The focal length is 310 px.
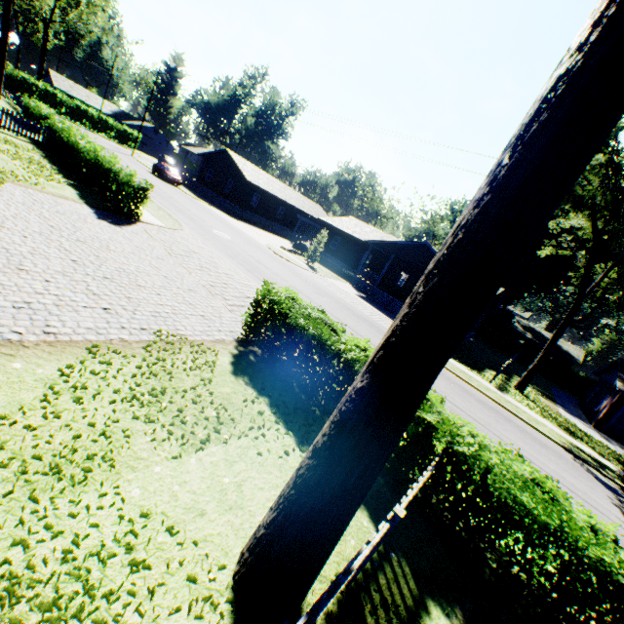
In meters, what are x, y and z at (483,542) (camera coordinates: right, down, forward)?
(2.71, 3.65, 4.94)

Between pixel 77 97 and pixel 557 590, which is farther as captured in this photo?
pixel 77 97

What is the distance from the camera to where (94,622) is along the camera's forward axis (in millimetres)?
2645

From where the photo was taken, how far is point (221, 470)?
461cm

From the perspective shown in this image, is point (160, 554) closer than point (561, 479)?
Yes

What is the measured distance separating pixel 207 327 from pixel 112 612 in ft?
20.6

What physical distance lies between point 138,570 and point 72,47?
115978 mm

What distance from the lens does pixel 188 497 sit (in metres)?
4.00

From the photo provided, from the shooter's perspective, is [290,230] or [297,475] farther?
[290,230]

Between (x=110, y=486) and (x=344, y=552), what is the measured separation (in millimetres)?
3187

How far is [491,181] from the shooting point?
88.0 inches

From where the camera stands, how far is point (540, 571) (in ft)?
15.1

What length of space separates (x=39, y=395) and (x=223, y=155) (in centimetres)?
4369

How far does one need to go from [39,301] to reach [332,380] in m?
6.10

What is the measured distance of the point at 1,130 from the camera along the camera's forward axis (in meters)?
18.5

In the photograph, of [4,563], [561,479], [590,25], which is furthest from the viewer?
[561,479]

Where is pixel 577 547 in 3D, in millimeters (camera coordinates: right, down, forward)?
(3716, 3293, 4363)

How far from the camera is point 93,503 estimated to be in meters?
3.43

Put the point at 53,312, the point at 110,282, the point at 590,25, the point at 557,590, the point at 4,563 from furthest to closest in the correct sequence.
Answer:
the point at 110,282 → the point at 53,312 → the point at 557,590 → the point at 4,563 → the point at 590,25

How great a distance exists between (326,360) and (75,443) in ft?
15.1

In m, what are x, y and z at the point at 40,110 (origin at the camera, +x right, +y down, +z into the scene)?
(-20.33, -15.07, 23.36)

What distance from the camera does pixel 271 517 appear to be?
322cm

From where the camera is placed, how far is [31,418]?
3951mm
